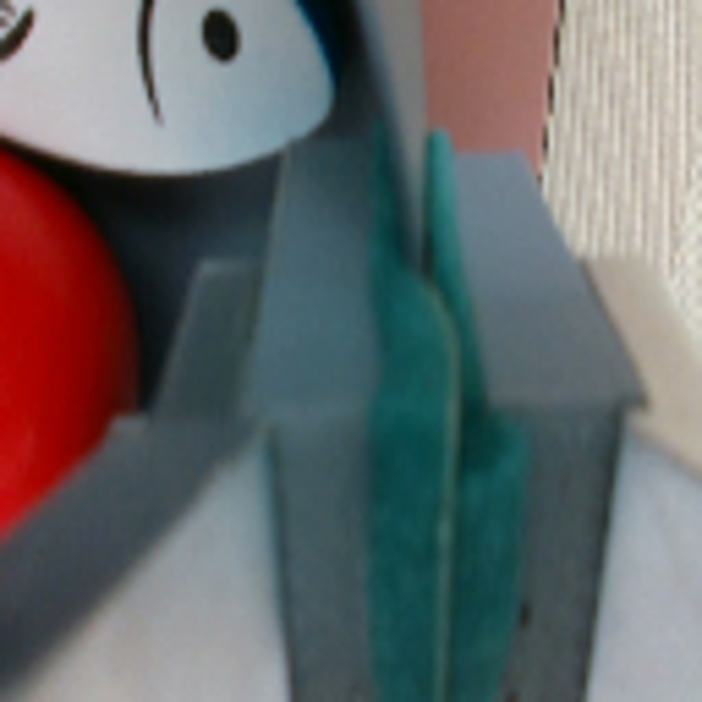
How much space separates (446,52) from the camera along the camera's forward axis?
152 mm

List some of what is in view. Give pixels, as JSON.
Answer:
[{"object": "round red tomato", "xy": [52, 342]}]

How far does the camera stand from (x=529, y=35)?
0.499 feet

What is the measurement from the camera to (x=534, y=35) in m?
0.152
